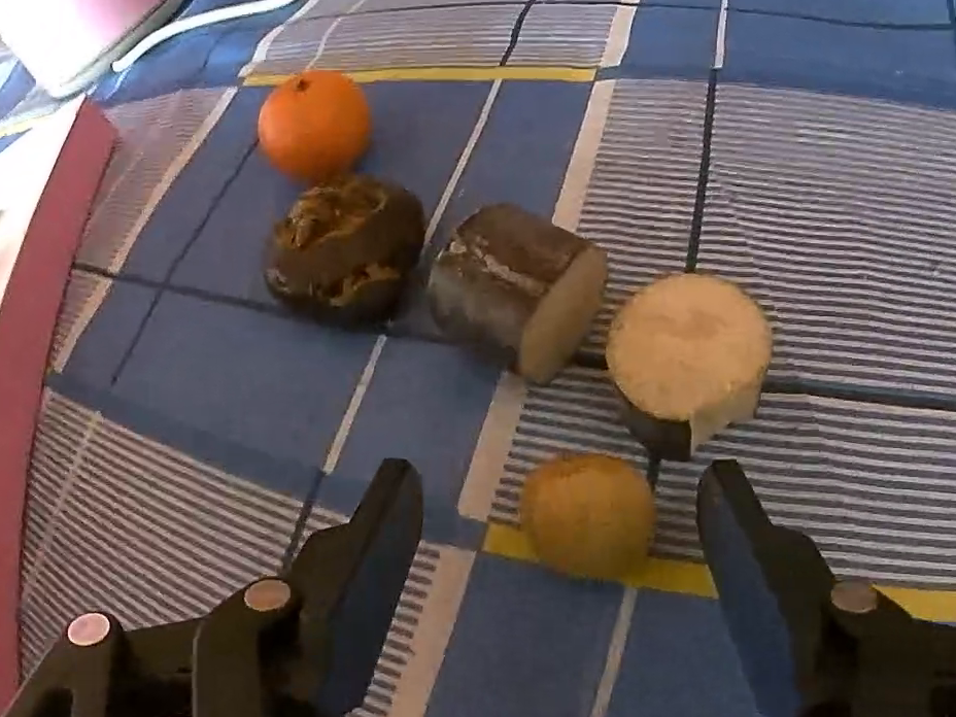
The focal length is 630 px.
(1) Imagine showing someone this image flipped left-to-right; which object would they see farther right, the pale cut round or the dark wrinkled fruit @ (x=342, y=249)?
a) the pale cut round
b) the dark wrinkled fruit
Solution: b) the dark wrinkled fruit
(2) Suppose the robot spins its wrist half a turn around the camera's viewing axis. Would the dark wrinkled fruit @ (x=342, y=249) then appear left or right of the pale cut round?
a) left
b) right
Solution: b) right
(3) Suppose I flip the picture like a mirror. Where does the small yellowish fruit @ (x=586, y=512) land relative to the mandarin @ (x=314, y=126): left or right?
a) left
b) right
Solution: a) left
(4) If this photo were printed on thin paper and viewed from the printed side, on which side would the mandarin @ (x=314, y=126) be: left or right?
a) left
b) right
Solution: a) left
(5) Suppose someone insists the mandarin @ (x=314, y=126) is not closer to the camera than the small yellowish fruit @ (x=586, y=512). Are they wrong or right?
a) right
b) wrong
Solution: a) right
